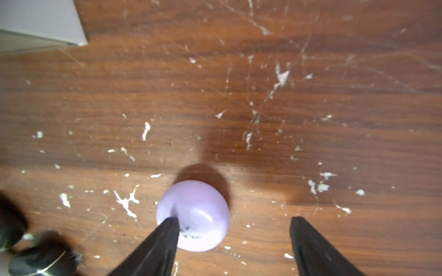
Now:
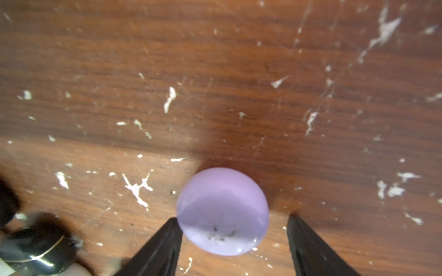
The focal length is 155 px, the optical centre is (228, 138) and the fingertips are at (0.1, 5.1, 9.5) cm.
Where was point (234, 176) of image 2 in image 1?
[198, 185]
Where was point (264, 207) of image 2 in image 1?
[225, 209]
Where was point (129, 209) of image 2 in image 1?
[121, 220]
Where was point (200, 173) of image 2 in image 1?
[173, 185]
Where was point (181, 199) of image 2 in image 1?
[159, 208]
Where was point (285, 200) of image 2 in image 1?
[243, 202]
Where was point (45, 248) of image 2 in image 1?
[49, 262]
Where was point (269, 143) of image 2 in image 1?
[222, 158]
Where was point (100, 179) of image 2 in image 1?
[96, 196]
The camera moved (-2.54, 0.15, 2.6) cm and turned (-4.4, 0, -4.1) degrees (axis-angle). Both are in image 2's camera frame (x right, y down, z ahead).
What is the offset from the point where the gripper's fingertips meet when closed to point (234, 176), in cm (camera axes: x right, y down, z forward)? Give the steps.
Same point in image 1: (198, 185)
Lens distortion: small
Corrected for the turn = (198, 185) rotated by (4.4, 0, 4.1) degrees = (196, 170)
Shift in x = 196 - 234 = -38 px
Pixels from centre = 196 - 228 = -32 px
Depth = (focal length × move right - pixels from centre × move ahead) / shift = (155 × (-2.54) - (-32) × 2.6) / (-38) = (-393.7 - (-83.2)) / (-38) = -310.5 / (-38) = 8.2 cm
Right of the camera ≈ 0.3 cm
Down from the camera ≈ 1.8 cm
From the fingertips = (right, down, depth) - fingertips = (0.3, 1.8, 8.2) - (0.1, 5.1, 9.5) = (0.2, -3.3, -1.3) cm
Would closing now pinch that exact spot? no
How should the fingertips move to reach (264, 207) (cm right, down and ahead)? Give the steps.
Same point in image 1: (225, 209)
Lens distortion: small
Corrected for the turn = (225, 209) rotated by (4.4, 0, 4.1) degrees = (221, 195)
Shift in x = 221 - 264 = -43 px
Pixels from centre = 221 - 228 = -7 px
Depth = (focal length × move right - pixels from centre × move ahead) / shift = (155 × (-2.54) - (-7) × 2.6) / (-43) = (-393.7 - (-18.2)) / (-43) = -375.5 / (-43) = 8.7 cm
Right of the camera ≈ 2.1 cm
Down from the camera ≈ 3.6 cm
From the fingertips = (right, down, depth) - fingertips = (2.1, 3.6, 8.7) - (0.1, 5.1, 9.5) = (2.0, -1.5, -0.8) cm
Would closing now pinch that exact spot? maybe
